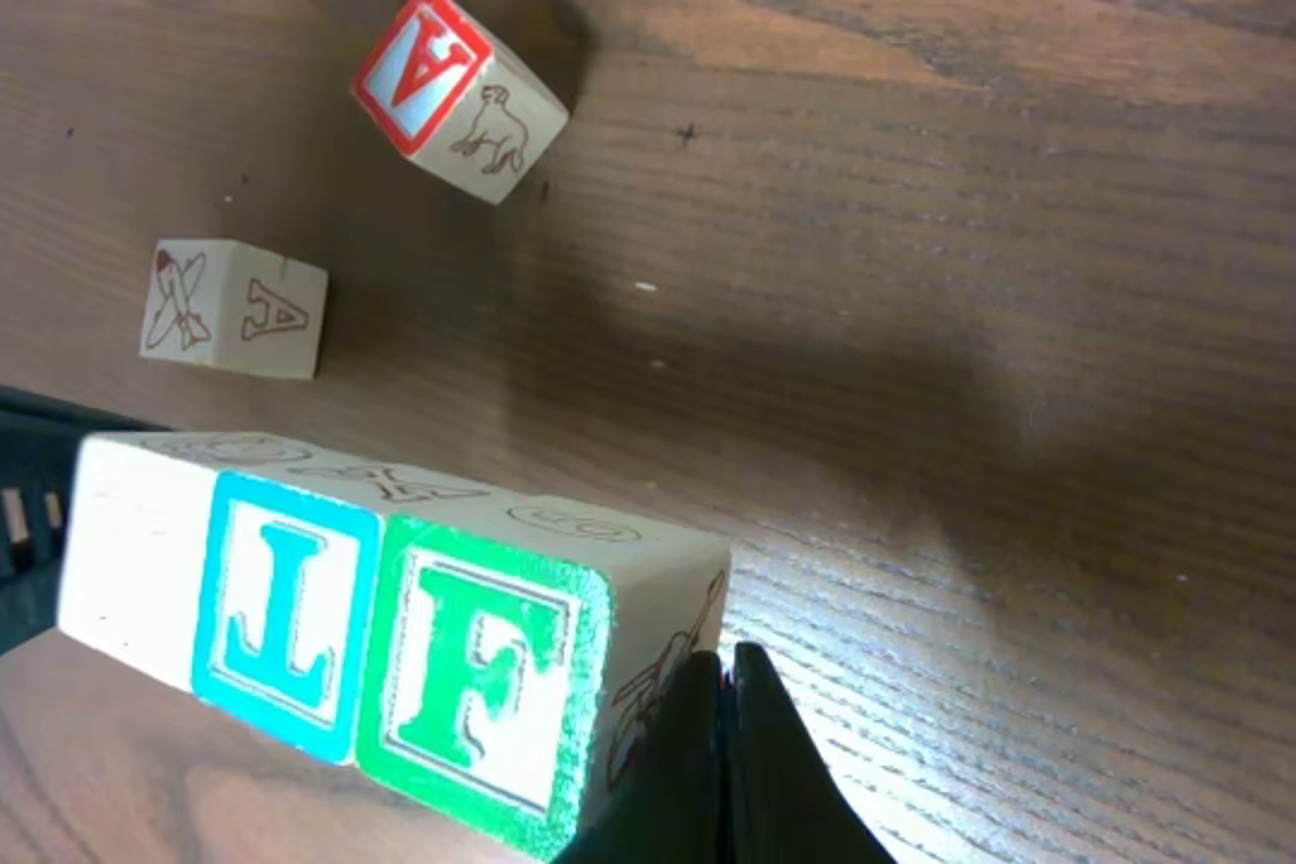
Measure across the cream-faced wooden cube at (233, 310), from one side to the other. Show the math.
True size ≈ 3.0 cm
Edge pixels: (225, 368), (244, 244)
Size in the image = sqrt((244 - 225)^2 + (368 - 244)^2) = 125 px
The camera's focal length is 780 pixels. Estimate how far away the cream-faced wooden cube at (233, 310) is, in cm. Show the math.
Depth = focal length * true size / size in the image = 780 * 3.0 / 125 = 18.7 cm
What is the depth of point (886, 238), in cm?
15.3
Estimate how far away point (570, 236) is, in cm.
18.1
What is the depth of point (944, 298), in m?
0.148
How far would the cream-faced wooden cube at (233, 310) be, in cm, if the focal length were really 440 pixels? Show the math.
Depth = focal length * true size / size in the image = 440 * 3.0 / 125 = 10.6 cm
